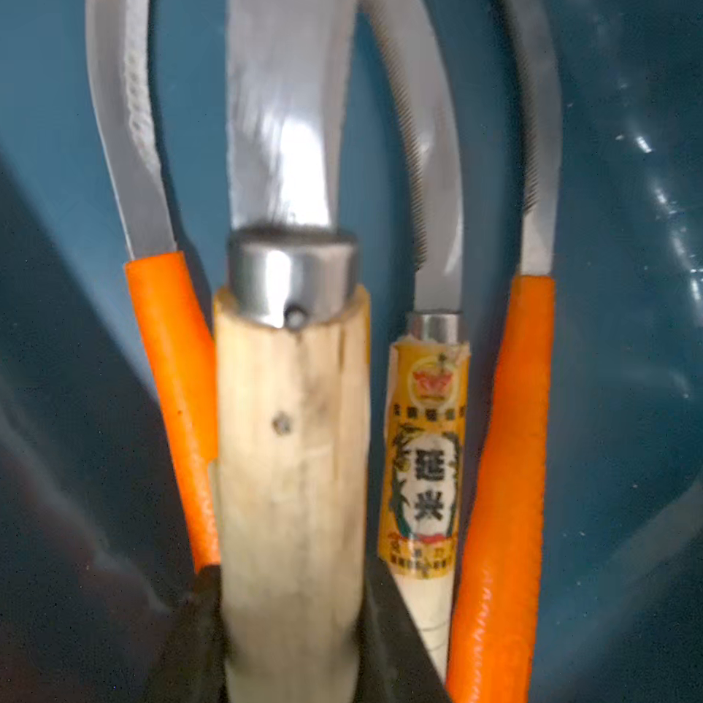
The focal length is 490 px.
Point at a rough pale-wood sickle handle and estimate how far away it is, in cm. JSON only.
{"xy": [291, 379], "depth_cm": 5.8}
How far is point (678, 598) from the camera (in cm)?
17.2
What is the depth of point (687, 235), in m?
0.167
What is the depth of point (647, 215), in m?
0.169
